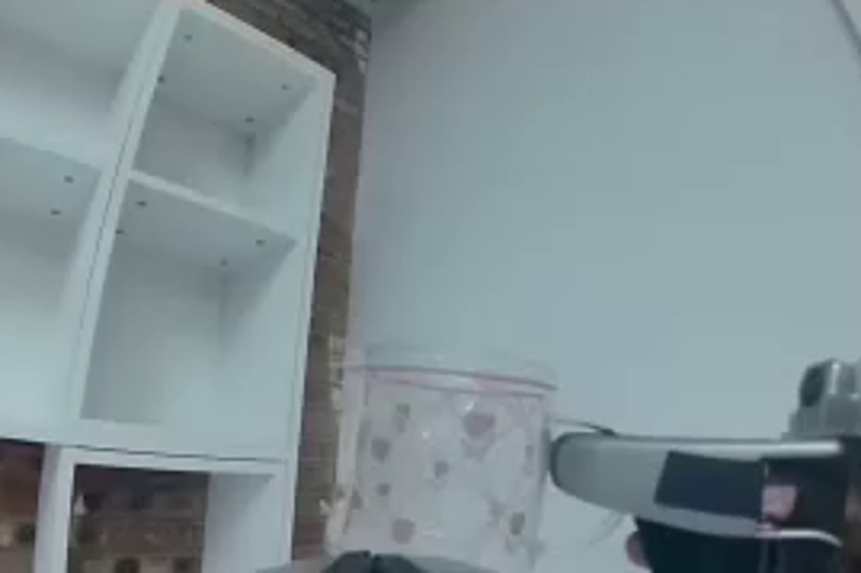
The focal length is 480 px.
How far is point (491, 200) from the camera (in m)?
0.926
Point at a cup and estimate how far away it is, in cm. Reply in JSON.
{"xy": [436, 462], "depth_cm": 16.0}
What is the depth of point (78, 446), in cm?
47.3
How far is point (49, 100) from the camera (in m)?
0.690
